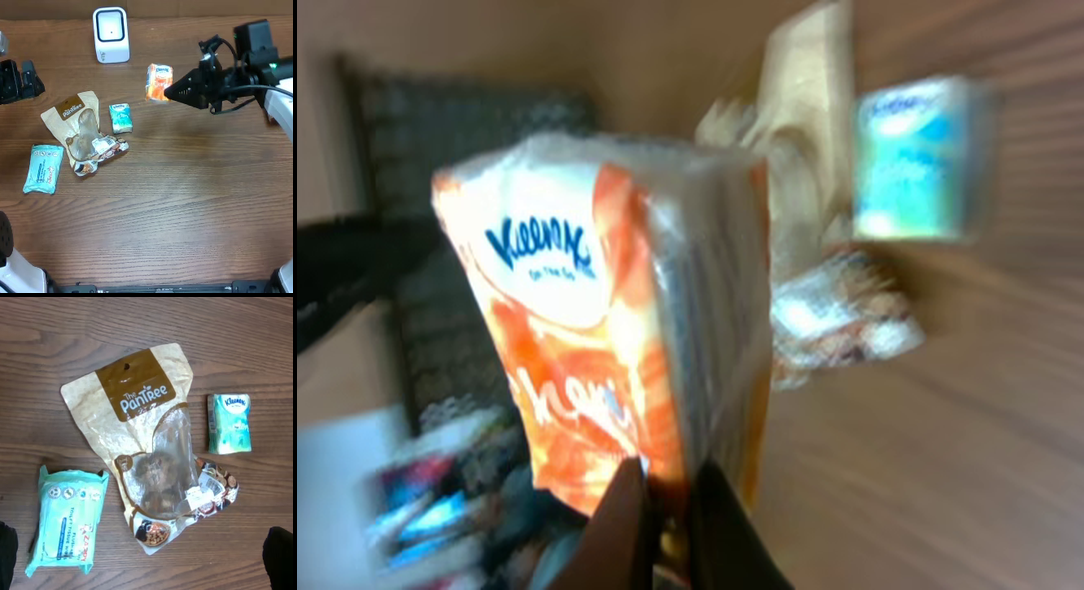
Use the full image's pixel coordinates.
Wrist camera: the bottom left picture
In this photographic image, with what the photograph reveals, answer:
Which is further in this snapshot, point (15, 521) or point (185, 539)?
point (185, 539)

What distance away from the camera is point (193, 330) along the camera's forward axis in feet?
1.08

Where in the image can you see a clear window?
(159,476)

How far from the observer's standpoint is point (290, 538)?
0.08m

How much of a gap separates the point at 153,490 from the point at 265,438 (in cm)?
19.0

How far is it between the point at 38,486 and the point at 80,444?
67 mm

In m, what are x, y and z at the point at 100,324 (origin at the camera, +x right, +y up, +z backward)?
(-0.052, 0.134, -0.295)

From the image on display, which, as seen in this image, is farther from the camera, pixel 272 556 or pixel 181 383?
pixel 181 383

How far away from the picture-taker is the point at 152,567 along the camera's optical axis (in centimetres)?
36.2

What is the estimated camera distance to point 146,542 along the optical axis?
0.32 meters

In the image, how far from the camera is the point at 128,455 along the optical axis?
1.022ft

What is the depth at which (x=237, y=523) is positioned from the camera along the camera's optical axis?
397mm

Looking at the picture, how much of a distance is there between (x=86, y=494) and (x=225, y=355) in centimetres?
24.9

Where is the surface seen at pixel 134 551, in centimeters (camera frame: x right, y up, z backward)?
(-1.6, -14.4, -35.0)

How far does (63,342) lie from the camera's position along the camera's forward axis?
0.936 feet

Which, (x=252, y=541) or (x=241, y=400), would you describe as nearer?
(x=241, y=400)

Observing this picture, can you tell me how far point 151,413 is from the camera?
0.29 metres

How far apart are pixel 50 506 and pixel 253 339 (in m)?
0.33
